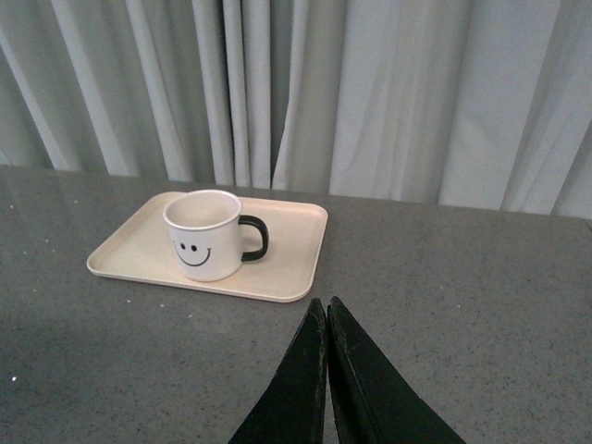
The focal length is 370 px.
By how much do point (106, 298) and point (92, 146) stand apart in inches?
17.60

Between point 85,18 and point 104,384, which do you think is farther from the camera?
point 85,18

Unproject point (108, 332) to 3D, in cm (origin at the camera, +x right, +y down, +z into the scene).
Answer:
(-20.7, 11.7, 40.4)

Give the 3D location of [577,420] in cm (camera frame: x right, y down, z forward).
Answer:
(24.5, 16.9, 31.8)

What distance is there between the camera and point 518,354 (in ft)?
1.234

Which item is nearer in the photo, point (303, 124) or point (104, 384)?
point (104, 384)

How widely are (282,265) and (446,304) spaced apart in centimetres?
21.1

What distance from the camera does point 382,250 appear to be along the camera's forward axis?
1.742ft

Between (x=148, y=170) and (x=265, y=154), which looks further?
(x=148, y=170)

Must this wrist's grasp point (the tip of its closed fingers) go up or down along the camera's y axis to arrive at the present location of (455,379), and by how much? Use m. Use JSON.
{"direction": "down", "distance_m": 0.125}

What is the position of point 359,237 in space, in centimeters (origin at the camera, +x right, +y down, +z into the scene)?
(9.6, 1.6, 56.0)

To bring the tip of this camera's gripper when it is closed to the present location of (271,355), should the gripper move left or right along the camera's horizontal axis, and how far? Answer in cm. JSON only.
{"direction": "left", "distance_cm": 3.3}

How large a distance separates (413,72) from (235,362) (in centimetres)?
45.8

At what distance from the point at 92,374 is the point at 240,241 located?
0.708 feet

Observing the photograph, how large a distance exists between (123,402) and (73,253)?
0.282 m

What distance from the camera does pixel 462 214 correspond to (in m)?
0.619

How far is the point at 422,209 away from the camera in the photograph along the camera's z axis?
2.079 feet

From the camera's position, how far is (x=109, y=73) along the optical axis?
0.654m

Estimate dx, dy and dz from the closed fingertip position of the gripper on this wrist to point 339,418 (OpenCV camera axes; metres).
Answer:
(0.002, 0.022, -0.016)

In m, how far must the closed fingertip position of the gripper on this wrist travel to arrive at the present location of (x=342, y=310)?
0.009

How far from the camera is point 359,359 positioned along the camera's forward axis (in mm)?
74

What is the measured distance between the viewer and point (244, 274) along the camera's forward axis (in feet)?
1.596

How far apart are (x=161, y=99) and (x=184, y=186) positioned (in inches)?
6.49

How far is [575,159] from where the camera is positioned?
1.814 ft

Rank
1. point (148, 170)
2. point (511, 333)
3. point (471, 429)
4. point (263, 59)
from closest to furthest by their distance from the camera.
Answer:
point (471, 429), point (511, 333), point (263, 59), point (148, 170)

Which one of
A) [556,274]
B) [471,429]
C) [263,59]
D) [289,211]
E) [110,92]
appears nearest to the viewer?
[471,429]

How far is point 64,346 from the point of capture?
0.388 meters
